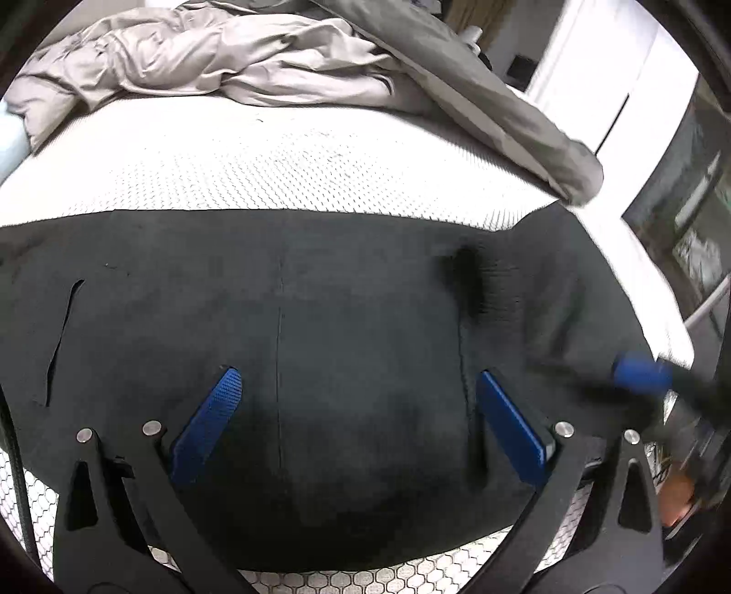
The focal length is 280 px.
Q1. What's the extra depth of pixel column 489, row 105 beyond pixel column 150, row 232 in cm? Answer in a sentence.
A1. The depth of pixel column 489, row 105 exceeds that of pixel column 150, row 232 by 22.9 cm.

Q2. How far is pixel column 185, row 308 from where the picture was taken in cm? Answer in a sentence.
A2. As far as I can tell, pixel column 185, row 308 is 16.6 cm from the camera.

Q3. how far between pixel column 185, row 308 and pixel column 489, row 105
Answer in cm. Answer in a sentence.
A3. Pixel column 489, row 105 lies at a distance from pixel column 185, row 308 of about 60.3 cm.

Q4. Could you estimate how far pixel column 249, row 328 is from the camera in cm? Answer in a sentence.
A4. Pixel column 249, row 328 lies at roughly 16.8 cm from the camera.

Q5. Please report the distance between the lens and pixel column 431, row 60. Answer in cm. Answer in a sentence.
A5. Seen from the camera, pixel column 431, row 60 lies at a depth of 41.4 cm.

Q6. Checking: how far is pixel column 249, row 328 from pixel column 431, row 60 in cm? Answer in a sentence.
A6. Taking depth into account, pixel column 249, row 328 and pixel column 431, row 60 are 59.8 cm apart.

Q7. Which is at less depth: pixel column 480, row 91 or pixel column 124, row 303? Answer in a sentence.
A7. Between pixel column 480, row 91 and pixel column 124, row 303, the one that comes first in depth is pixel column 124, row 303.

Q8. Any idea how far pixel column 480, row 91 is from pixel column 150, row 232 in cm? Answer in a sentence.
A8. Between pixel column 480, row 91 and pixel column 150, row 232, the distance is 59.7 cm.

